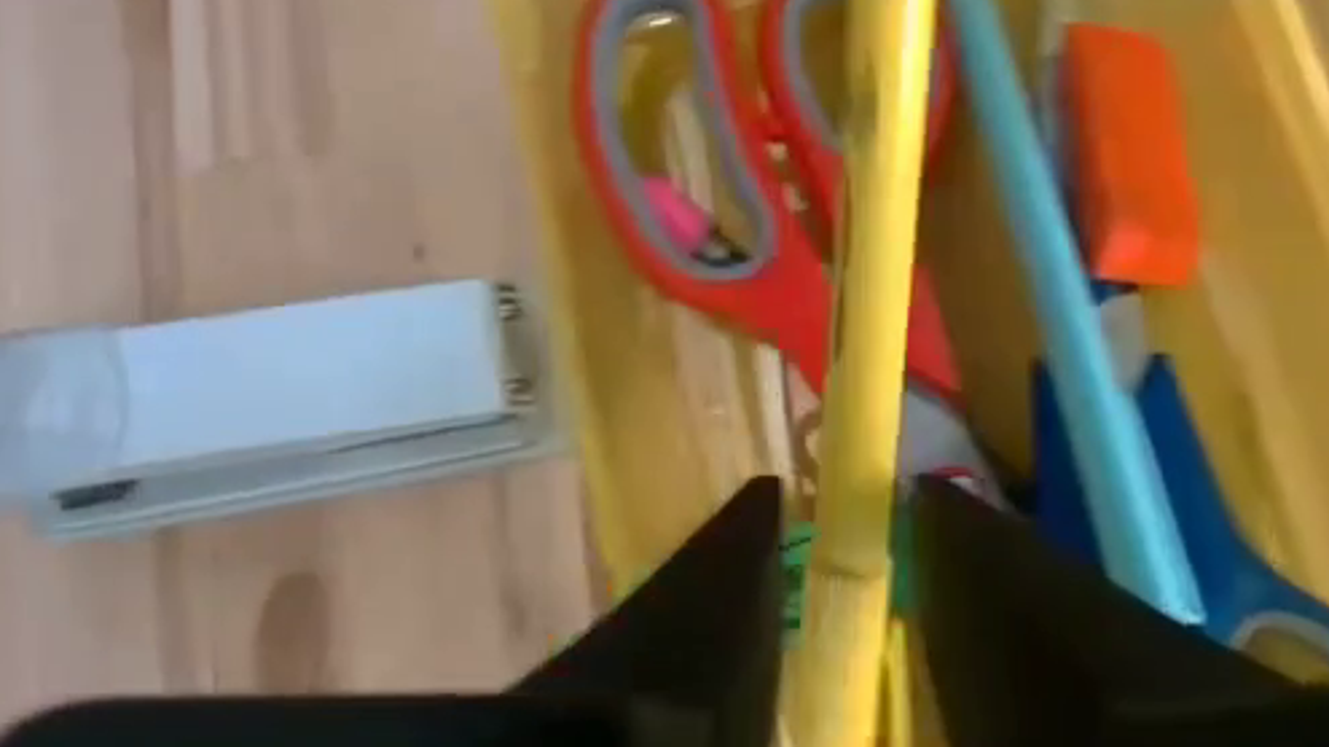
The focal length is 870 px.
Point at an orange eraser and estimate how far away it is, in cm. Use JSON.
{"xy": [1131, 146], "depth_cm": 15.0}
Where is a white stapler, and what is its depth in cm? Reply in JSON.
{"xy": [304, 401], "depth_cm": 14.0}
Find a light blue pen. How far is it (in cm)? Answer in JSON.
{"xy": [1040, 229], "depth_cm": 13.9}
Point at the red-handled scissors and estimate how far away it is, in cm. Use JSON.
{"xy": [718, 146], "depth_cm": 16.1}
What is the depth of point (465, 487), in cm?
17.5
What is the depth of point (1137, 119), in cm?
15.1
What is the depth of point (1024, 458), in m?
0.15
